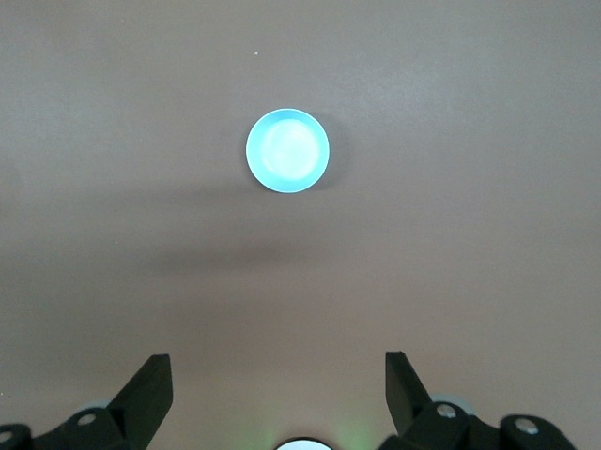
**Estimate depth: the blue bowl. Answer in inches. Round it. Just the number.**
22

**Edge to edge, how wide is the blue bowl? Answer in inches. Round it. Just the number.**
5

